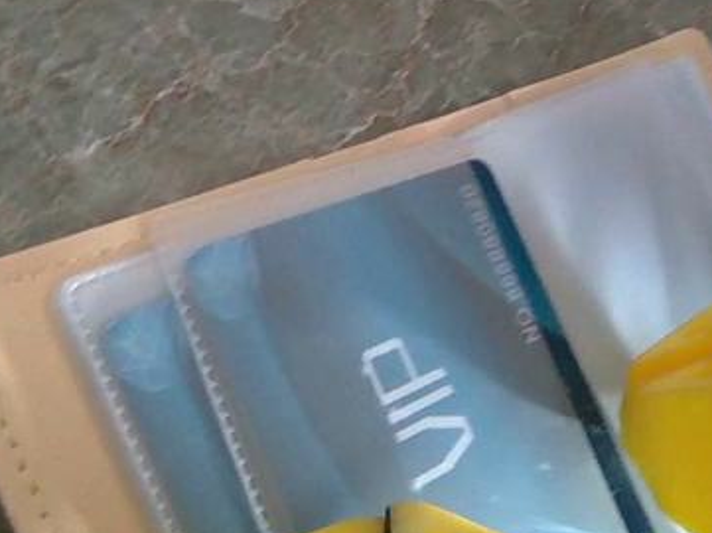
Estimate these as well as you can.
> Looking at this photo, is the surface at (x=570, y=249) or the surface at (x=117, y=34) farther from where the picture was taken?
The surface at (x=570, y=249) is further.
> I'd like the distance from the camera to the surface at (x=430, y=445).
Its depth is about 4.5 inches.
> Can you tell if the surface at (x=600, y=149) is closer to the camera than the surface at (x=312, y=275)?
no
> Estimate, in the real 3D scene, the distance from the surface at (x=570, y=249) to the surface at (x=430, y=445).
Best guess: 1.9 inches.
